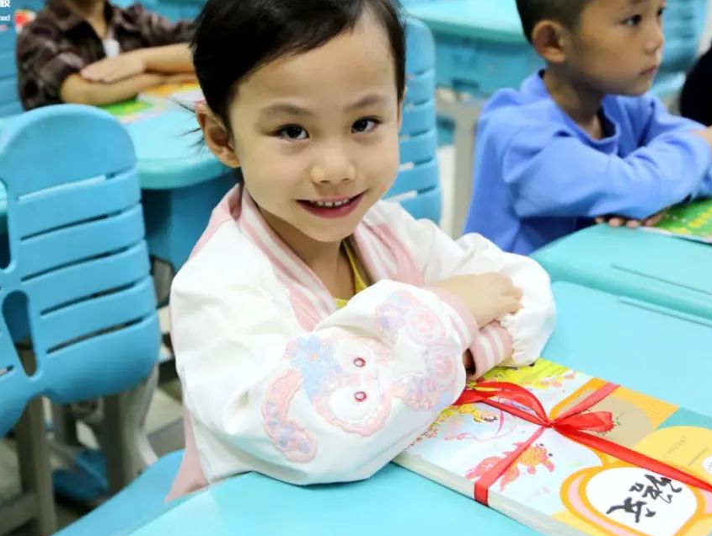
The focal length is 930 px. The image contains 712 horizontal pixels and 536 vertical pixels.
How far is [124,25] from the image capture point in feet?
7.08

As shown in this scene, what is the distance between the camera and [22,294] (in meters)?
1.19

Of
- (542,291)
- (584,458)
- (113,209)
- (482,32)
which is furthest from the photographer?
(482,32)

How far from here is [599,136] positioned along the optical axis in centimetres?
161

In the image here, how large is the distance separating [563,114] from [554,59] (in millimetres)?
95

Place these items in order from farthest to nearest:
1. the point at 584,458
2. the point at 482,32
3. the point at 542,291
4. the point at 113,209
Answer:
the point at 482,32 > the point at 113,209 > the point at 542,291 > the point at 584,458

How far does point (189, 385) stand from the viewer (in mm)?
798

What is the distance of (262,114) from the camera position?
843 mm

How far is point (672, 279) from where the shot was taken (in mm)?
1142

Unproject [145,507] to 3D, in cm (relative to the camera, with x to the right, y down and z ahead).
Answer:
(-26, 30, 115)

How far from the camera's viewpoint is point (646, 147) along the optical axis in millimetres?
1485

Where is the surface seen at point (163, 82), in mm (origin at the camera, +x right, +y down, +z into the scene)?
(-433, -419, 2062)

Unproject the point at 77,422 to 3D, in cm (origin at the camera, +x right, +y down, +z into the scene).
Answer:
(-62, 35, 205)

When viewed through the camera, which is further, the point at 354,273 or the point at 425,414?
the point at 354,273

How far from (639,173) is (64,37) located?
4.27 ft

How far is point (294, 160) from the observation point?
0.85 m

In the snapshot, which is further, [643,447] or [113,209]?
[113,209]

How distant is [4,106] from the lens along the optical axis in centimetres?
208

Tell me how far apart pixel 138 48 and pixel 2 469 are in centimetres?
100

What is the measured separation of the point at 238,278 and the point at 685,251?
0.67 meters

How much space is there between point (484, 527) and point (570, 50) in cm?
100

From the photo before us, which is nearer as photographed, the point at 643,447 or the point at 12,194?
the point at 643,447

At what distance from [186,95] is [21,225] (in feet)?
2.75
